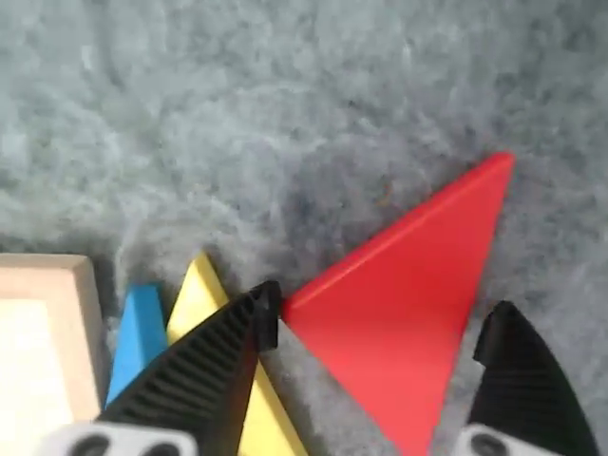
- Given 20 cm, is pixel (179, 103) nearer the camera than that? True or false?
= True
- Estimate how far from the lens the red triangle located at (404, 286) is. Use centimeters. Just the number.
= 10.7
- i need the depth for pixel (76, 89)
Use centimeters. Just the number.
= 10.5
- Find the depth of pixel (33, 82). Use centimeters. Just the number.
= 10.5
